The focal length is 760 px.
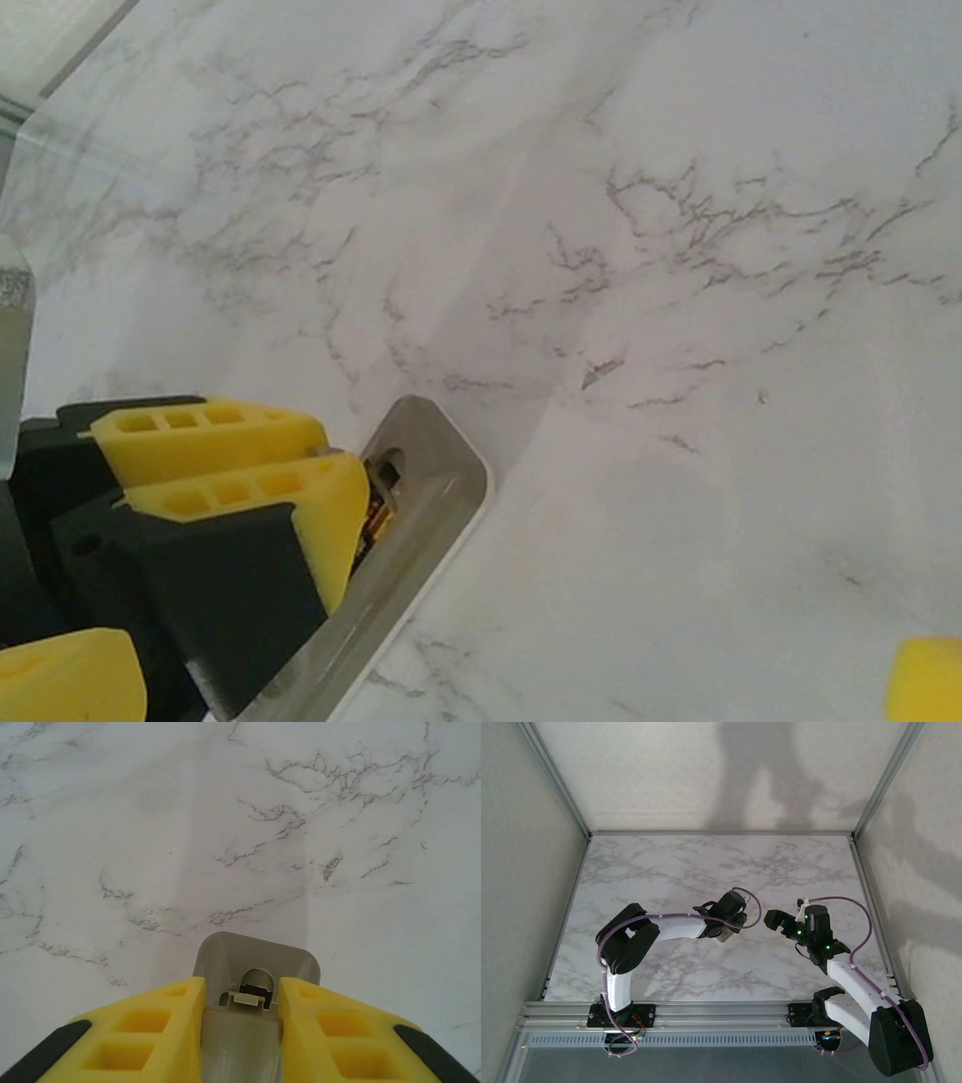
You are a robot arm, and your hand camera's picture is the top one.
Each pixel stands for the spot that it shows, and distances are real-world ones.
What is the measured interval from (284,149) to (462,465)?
0.229 m

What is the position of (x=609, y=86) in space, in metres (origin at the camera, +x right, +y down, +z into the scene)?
(0.041, -0.088, 0.244)

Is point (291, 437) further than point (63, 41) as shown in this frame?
No

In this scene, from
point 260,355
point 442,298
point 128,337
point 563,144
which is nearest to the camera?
point 563,144

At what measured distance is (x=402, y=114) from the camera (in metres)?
0.318

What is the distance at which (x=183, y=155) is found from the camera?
468 mm

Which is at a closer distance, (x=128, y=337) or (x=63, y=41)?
(x=128, y=337)

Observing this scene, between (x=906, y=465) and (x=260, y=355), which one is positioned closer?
(x=906, y=465)

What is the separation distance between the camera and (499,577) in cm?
22.1

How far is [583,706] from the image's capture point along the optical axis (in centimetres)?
19.2

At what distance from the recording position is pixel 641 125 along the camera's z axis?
9.05 inches

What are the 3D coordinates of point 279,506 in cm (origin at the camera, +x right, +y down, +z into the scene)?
(-4.8, 3.4, 18.0)

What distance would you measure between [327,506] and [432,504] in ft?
0.131

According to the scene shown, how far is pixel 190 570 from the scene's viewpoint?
16.5 cm

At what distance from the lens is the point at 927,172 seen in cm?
16.9

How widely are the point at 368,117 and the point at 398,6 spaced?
5.4cm

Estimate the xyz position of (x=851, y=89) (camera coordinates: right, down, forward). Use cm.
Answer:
(9.2, -6.8, 18.7)

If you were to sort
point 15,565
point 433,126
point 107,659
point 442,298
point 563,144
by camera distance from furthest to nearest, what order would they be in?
point 433,126 > point 442,298 > point 563,144 > point 15,565 > point 107,659

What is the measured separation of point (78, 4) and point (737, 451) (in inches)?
28.07

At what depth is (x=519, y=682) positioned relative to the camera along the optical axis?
207 millimetres

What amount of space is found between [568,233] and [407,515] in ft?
0.327

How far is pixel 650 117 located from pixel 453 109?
0.312 ft

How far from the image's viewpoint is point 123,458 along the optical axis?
0.199 metres
